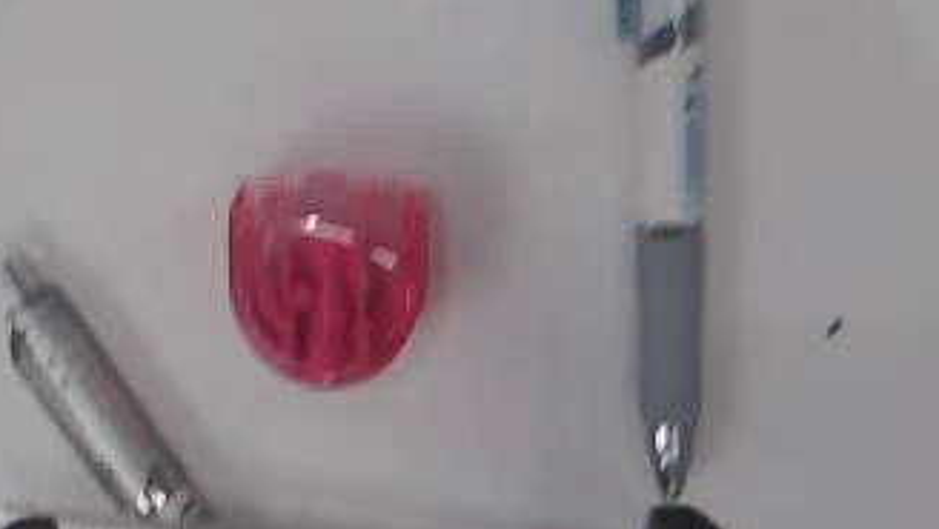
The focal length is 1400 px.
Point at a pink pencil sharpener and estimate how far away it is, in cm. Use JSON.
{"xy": [333, 278], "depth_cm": 25.9}
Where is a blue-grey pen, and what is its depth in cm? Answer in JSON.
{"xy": [662, 152], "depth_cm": 25.2}
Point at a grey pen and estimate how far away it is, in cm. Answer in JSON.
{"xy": [181, 527], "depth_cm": 28.4}
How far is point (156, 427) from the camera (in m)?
0.289
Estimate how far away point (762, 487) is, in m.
0.271
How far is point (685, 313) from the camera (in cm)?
25.7
